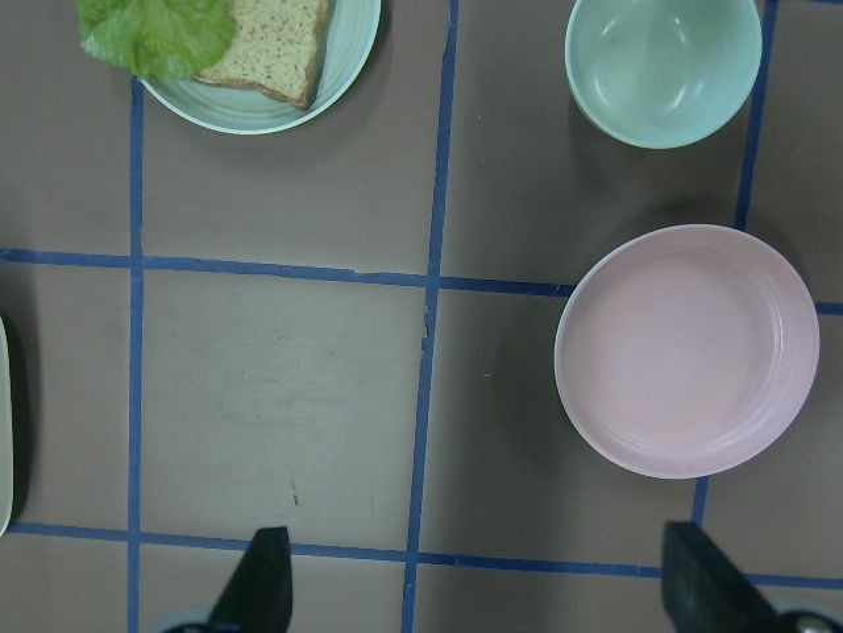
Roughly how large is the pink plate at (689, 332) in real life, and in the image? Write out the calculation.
True size: about 20.6 cm
Edge pixels: (555, 352), (818, 352)
Size in the image = 818 - 555 = 263 px
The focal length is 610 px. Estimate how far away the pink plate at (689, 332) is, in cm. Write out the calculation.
Distance = focal length * true size / size in the image = 610 * 20.6 / 263 = 47.8 cm
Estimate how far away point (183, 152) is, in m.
0.483
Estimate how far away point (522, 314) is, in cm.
49.9
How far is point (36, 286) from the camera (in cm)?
49.8
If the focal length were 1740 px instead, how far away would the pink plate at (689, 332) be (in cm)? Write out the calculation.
Distance = focal length * true size / size in the image = 1740 * 20.6 / 263 = 136.3 cm
